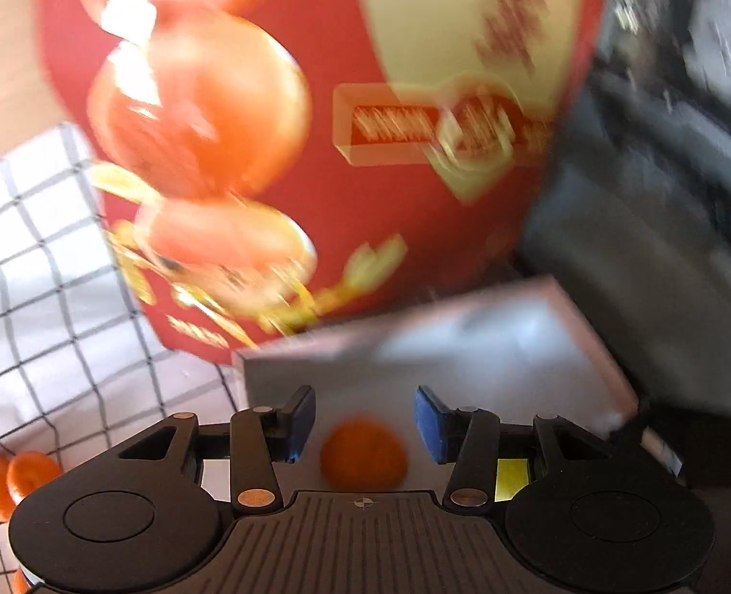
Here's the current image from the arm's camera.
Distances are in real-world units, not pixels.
Input: Checking: how far is the spot at (508, 571) from the spot at (478, 126)? Tell me briefly.
Output: Approximately 149mm.
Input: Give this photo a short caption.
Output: Robot gripper over an open box with orange fruit
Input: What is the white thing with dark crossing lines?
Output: A checked cloth
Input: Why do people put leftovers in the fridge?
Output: The cold slows the growth of germs, so the food keeps longer.
Input: Taking the spot at (493, 454) as the closer one, how much farther is the shallow pink cardboard box at (496, 335)? Tell me briefly.
Output: I'd say 148mm.
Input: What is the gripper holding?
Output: Nothing visible; its jaws are open
Input: How far from the shallow pink cardboard box at (496, 335) is the round orange mandarin at (364, 453)? Tell me briefly.
Output: Around 115mm, point to point.
